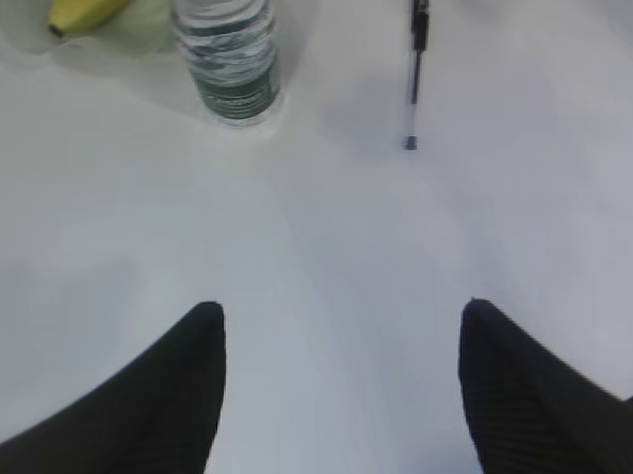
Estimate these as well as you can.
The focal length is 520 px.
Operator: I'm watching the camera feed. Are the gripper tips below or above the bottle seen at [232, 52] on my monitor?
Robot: Below
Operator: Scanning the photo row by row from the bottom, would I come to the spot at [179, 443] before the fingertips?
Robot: Yes
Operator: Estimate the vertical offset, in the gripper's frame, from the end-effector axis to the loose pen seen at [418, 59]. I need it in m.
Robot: 0.029 m up
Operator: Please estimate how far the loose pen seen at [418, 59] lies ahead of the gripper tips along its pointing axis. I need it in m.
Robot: 0.326 m
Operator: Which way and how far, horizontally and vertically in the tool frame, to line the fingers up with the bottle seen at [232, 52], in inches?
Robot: 2.4 in left; 1.8 in up
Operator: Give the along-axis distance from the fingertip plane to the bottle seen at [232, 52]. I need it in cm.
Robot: 20.1 cm
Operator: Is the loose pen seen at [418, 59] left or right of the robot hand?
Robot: Right
